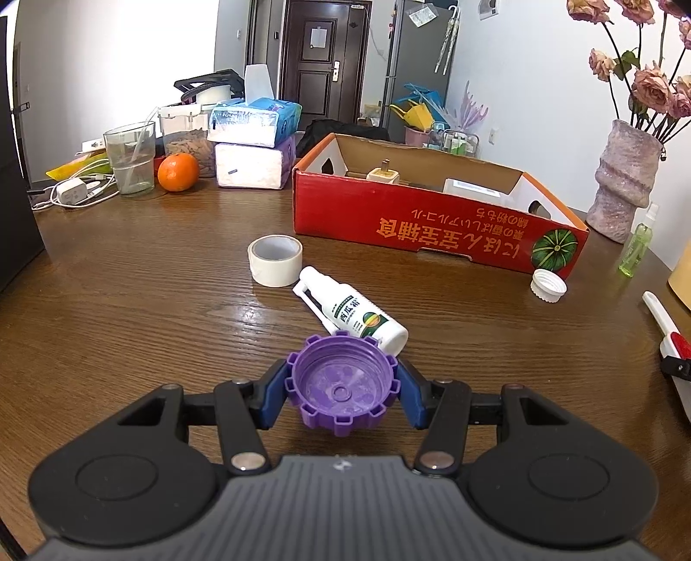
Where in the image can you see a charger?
(71, 192)

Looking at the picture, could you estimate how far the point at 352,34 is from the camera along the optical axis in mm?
3383

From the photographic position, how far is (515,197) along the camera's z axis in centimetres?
45.8

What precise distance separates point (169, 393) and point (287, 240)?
0.20 meters

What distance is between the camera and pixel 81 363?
0.17 metres

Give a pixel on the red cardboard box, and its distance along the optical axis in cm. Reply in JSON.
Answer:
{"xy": [432, 231], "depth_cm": 30.7}

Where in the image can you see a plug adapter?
(383,174)

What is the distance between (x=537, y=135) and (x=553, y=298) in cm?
128.8

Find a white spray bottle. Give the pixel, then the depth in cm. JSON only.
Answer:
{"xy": [354, 312], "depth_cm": 20.7}

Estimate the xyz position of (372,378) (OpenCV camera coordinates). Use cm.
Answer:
(1.3, 4.1, 14.3)

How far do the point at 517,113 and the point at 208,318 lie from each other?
1.72 meters

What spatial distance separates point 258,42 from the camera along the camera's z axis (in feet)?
9.51

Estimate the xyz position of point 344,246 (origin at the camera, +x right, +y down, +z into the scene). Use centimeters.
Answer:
(0.0, -4.1, 32.3)

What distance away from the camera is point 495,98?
5.011 ft

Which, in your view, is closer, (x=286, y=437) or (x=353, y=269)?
(x=286, y=437)

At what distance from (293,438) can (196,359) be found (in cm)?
8.4

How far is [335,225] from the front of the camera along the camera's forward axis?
318mm

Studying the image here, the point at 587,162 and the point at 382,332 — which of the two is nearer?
the point at 382,332

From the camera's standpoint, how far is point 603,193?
471 mm

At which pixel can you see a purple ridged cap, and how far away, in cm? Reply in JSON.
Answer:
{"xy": [341, 386], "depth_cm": 14.1}

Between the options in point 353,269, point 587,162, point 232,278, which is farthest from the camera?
point 587,162

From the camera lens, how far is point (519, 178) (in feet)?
1.50

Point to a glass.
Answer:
(130, 158)
